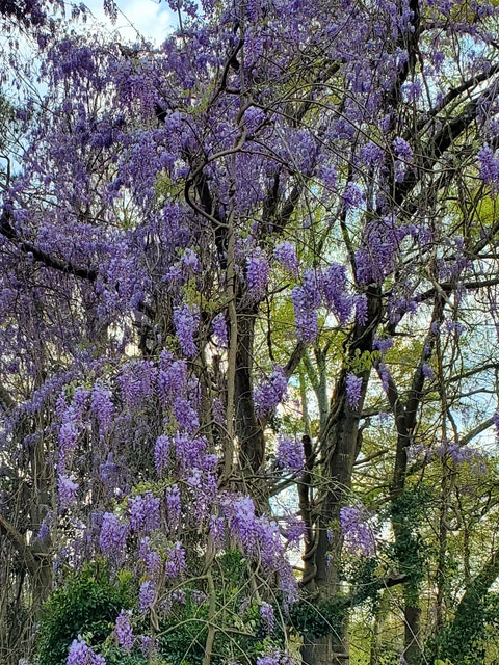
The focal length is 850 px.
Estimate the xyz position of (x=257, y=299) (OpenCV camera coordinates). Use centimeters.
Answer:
(3, -15, 391)

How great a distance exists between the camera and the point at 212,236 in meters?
4.51

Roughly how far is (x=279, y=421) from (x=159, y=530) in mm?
2258

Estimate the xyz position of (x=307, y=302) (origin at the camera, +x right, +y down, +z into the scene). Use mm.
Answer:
(250, -128, 3740)

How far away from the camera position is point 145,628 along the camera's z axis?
4383 millimetres

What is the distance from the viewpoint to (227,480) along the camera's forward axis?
3.20 meters

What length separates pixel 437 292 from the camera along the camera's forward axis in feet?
16.9

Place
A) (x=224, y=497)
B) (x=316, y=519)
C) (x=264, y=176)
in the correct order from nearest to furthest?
(x=224, y=497), (x=264, y=176), (x=316, y=519)

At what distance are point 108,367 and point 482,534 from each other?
3296 mm

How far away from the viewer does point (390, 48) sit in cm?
610

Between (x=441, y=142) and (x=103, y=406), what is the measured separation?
3.65 meters

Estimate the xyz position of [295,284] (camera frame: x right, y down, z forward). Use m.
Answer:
(0.21, -0.22, 3.85)

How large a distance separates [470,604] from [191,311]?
3.25 metres

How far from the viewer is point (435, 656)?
19.5ft

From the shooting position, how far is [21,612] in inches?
276

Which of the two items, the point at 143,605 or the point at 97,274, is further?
the point at 97,274

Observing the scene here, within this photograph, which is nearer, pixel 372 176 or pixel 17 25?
pixel 372 176

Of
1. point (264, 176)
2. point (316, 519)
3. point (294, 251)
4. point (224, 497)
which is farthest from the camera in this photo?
point (316, 519)

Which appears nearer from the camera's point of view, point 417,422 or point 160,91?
point 160,91

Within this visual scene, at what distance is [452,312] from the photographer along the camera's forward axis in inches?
203

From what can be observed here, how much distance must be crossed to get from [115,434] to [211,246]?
205 centimetres

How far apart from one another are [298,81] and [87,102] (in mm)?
3641

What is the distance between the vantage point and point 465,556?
567 centimetres
